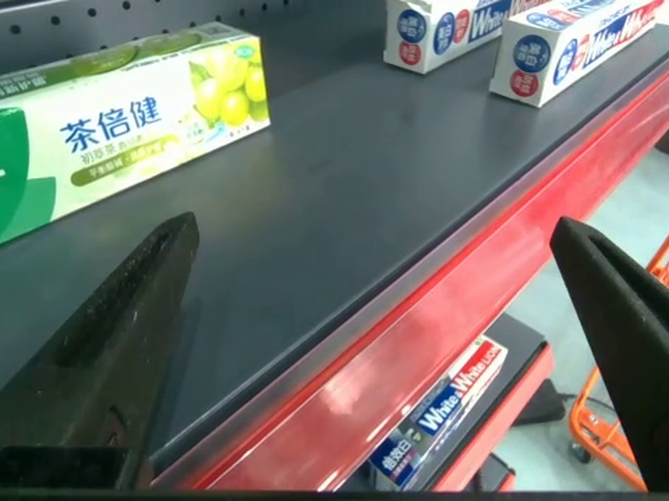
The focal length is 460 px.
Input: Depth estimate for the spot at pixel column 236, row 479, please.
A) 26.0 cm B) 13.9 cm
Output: B
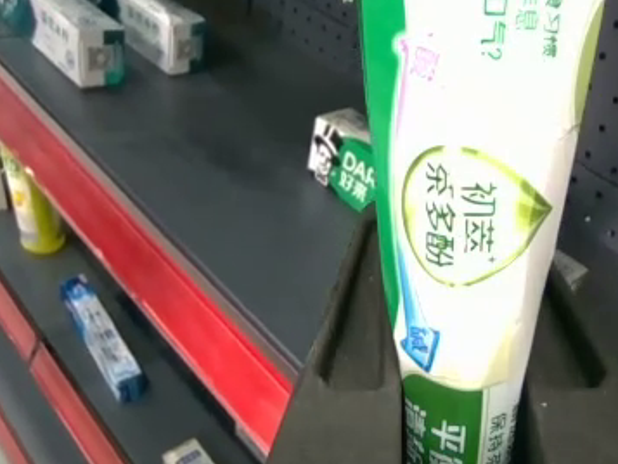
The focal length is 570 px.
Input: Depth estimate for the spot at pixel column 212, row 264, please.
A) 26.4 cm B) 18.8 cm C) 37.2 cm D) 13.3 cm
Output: C
